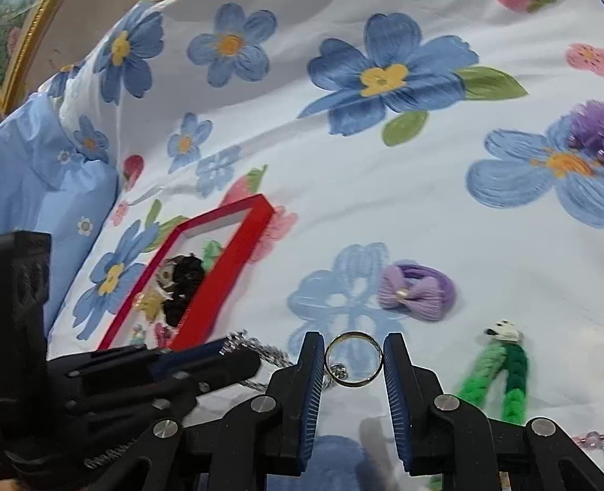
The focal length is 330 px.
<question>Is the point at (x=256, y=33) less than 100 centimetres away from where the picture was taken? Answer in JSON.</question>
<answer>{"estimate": true}</answer>
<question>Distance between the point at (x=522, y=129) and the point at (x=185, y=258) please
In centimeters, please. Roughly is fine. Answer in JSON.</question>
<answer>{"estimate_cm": 39}</answer>
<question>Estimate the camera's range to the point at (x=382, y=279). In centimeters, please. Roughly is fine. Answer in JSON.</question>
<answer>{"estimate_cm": 21}</answer>
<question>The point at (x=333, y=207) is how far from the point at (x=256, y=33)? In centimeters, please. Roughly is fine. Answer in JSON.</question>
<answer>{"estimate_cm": 41}</answer>
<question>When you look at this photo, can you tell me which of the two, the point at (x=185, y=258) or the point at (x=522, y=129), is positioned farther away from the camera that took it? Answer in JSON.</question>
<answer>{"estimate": "point at (x=185, y=258)"}</answer>
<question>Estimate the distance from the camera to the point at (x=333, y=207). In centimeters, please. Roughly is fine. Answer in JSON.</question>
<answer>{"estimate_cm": 31}</answer>
